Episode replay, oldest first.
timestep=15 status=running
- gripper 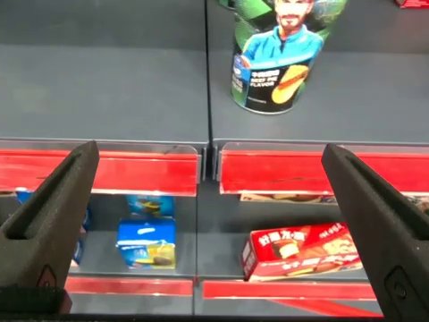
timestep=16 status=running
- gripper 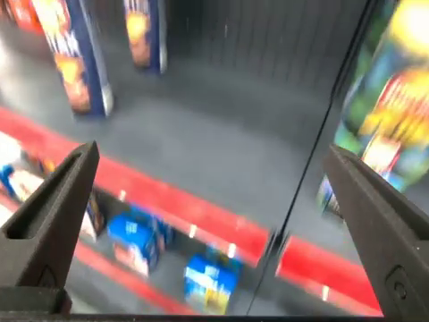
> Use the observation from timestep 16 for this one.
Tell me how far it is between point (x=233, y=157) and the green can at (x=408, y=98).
19.2 cm
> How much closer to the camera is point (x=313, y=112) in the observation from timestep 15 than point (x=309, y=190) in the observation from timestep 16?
7.0 cm
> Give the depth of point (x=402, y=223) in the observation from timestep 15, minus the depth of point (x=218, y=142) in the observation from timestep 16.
-31.4 cm
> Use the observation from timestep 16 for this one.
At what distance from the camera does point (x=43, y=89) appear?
46.1 cm
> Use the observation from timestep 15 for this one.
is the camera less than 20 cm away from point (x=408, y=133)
No
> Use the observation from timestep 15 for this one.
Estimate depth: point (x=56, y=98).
26.9 cm
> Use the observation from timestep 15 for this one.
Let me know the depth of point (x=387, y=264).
8.6 cm
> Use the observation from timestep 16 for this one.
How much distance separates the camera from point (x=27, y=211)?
8.1 cm
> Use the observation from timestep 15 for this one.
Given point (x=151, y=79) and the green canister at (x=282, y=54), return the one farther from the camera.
Point (x=151, y=79)
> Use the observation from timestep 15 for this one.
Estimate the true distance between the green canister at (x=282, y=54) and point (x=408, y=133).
14.1 cm
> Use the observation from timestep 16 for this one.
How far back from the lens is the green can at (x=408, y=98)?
25.8 cm
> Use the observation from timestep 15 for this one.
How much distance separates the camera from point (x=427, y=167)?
26.8 cm
